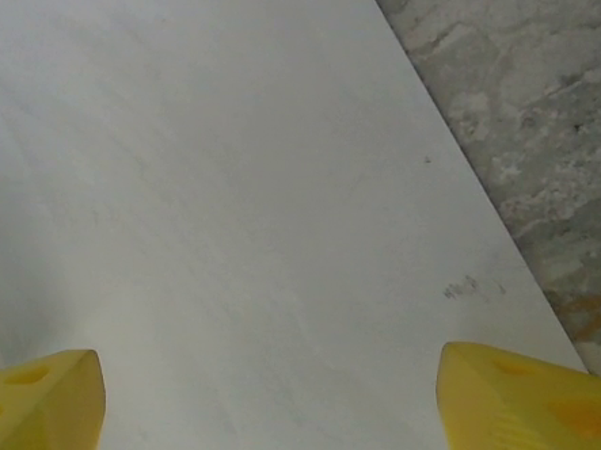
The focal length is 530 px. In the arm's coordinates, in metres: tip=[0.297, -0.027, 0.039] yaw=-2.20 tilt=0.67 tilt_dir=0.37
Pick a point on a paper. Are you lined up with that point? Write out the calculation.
Paper: pixel (171, 153)
Going straight down, the gripper lands at: (337, 322)
Error right in the picture ≈ -0.044 m
Error up in the picture ≈ 0.036 m
Picture right, in the arm's axes = (cos(yaw), sin(yaw)) = (cos(-2.20), sin(-2.20)) = (-0.589, -0.808)
Picture up, in the arm's axes = (-sin(yaw), cos(yaw)) = (0.808, -0.589)
Move = error right · picture right + error up · picture up = -0.044 · (-0.589, -0.808) + 0.036 · (0.808, -0.589) = (0.055, 0.014) m
Target = tip + move = (0.297, -0.027) + (0.055, 0.014) = (0.352, -0.013) m
Distance to move = √(0.055² + 0.014²) = 0.057 m
Lined up (within 0.02 m)? 0.057 ≥ 0.02, so no
